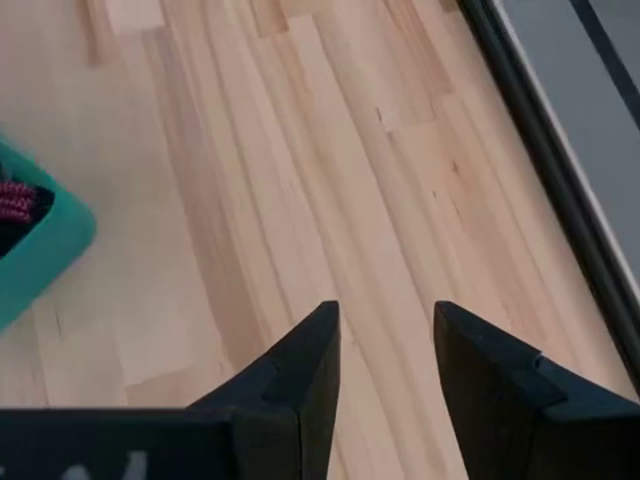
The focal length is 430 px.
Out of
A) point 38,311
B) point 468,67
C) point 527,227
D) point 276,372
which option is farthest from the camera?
point 468,67

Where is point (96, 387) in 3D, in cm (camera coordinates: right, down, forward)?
(-14.5, 9.6, 29.0)

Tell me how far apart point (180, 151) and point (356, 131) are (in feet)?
0.447

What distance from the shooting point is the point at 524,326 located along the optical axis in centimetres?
31.2

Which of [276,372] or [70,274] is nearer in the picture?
[276,372]

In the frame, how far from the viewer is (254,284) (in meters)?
0.311

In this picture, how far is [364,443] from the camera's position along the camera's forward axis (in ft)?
0.943

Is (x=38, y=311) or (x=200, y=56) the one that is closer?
(x=38, y=311)

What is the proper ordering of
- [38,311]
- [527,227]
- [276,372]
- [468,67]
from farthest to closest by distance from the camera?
[468,67] > [527,227] > [38,311] > [276,372]

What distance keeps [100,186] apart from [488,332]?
314 millimetres

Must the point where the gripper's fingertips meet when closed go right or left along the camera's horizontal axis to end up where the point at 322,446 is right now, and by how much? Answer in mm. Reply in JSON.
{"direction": "left", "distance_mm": 18}

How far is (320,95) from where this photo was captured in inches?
13.85

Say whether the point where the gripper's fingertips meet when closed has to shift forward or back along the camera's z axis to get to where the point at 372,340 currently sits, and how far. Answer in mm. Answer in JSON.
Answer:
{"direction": "forward", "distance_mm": 197}

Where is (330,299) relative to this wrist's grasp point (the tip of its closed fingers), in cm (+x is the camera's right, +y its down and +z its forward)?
(-1.1, 2.4, 20.3)

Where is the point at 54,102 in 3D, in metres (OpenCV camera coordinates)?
(-0.200, -0.104, 0.340)

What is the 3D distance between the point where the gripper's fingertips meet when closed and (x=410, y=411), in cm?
21.5

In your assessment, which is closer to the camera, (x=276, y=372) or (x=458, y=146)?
(x=276, y=372)

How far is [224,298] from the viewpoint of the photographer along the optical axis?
30.8cm

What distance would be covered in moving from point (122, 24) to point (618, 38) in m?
1.657

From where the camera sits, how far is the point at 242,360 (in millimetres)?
298

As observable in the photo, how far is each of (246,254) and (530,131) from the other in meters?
0.247

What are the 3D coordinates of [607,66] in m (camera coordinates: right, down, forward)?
(0.962, -0.583, 1.364)

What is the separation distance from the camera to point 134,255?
1.027 ft

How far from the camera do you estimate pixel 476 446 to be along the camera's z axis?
0.079 metres

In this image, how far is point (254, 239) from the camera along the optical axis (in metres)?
0.320

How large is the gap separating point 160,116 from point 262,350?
0.636 feet

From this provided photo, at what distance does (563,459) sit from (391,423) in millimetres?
259
